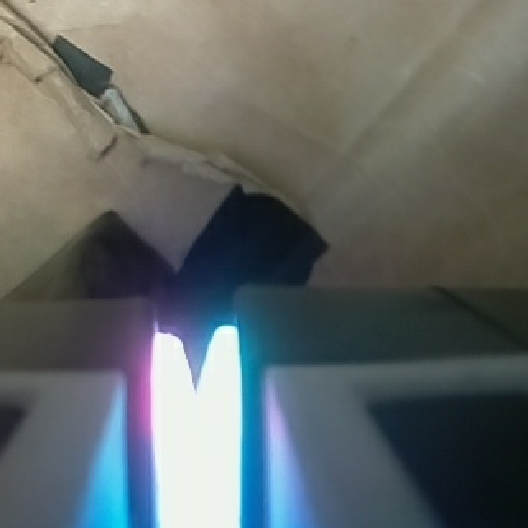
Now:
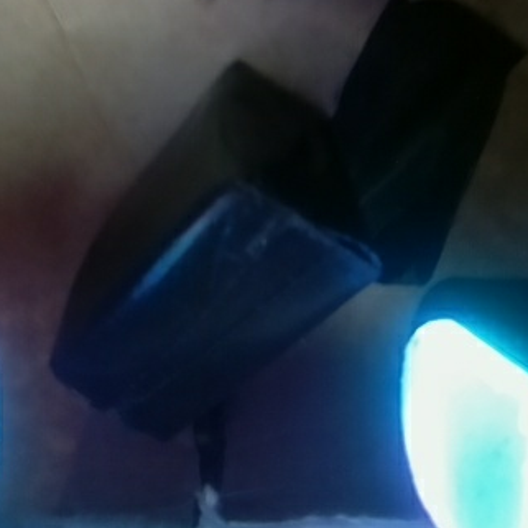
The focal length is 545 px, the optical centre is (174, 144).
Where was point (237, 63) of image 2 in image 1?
[110, 212]
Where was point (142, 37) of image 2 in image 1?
[39, 175]
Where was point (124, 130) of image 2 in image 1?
[5, 248]
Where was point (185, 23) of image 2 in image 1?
[76, 172]
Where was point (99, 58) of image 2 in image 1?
[0, 184]
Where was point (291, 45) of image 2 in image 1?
[155, 207]
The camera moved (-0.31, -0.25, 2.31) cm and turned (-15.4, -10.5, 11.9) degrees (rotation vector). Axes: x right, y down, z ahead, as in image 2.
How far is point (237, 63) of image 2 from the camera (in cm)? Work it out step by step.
Match in image 1: (110, 212)
Lens distortion: small
Without the rotation = (110, 212) rotated by (15.4, 10.5, -11.9) degrees = (210, 67)
Disparity in x = 210 - 237 = -27 px
Pixels from centre = 210 - 174 = 36 px
Depth = (focal length * move right - pixels from centre * move ahead) / disparity = (545 * (-0.31) - 36 * 2.31) / (-27) = (-168.95 - 83.16) / (-27) = -252.11 / (-27) = 9.3 cm
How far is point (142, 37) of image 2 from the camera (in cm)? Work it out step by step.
Match in image 1: (39, 175)
Lens distortion: small
Without the rotation = (39, 175) rotated by (15.4, 10.5, -11.9) degrees = (134, 45)
Disparity in x = 134 - 142 = -8 px, too small to triangulate
Depth by eye: about 9.6 cm
